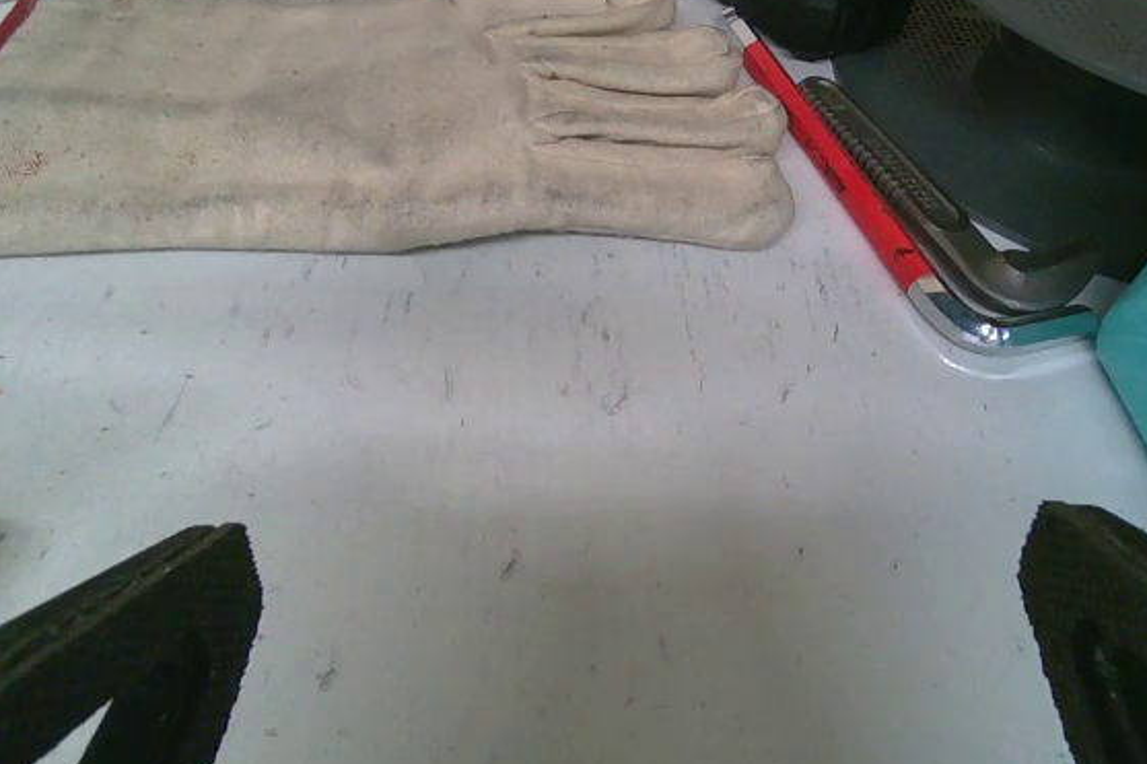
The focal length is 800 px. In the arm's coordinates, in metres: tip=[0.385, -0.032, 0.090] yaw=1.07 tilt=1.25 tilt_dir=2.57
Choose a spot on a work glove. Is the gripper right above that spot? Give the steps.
Work glove: at (357, 118)
Spot straight below the gripper: (556, 737)
Error right in the picture ≈ -0.070 m
Error up in the picture ≈ 0.151 m
Picture right, in the arm's axes = (cos(yaw), sin(yaw)) = (cos(1.07), sin(1.07)) = (0.480, 0.877)
Picture up, in the arm's axes = (-sin(yaw), cos(yaw)) = (-0.877, 0.480)
Move = error right * picture right + error up * picture up = -0.070 * (0.480, 0.877) + 0.151 * (-0.877, 0.480) = (-0.166, 0.011) m
Target = tip + move = (0.385, -0.032) + (-0.166, 0.011) = (0.219, -0.021) m
Distance to move = sqrt((-0.166)^2 + 0.011^2) = 0.166 m
Lined up (within 0.02 m)? 0.166 >= 0.02, so no
